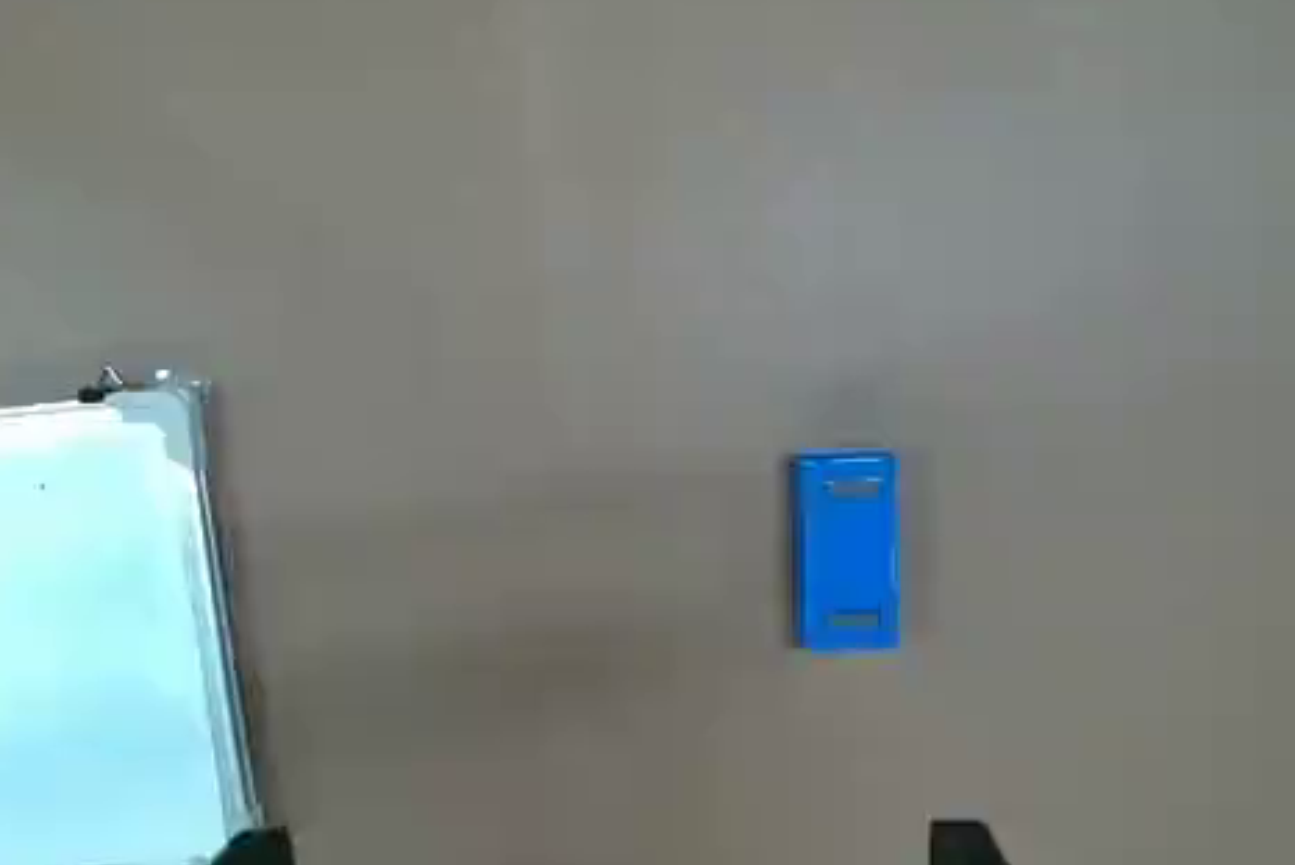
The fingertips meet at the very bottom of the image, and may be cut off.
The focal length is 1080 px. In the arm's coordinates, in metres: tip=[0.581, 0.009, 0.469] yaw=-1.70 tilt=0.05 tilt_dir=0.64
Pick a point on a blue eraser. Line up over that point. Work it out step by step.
Blue eraser: pixel (840, 490)
Going straight down, the gripper lands at: (699, 485)
Gap right in the picture ≈ 0.077 m
Gap up in the picture ≈ 0.000 m
Picture right, in the arm's axes = (cos(yaw), sin(yaw)) = (cos(-1.70), sin(-1.70)) = (-0.129, -0.992)
Picture up, in the arm's axes = (-sin(yaw), cos(yaw)) = (0.992, -0.129)
Move = gap right * picture right + gap up * picture up = 0.077 * (-0.129, -0.992) + 0.000 * (0.992, -0.129) = (-0.010, -0.076) m
Goal = tip + move = (0.581, 0.009) + (-0.010, -0.076) = (0.571, -0.067) m
Distance to move = sqrt((-0.010)^2 + (-0.076)^2) = 0.077 m
Lined up to begin with (within 0.02 m)? 0.077 >= 0.02, so no
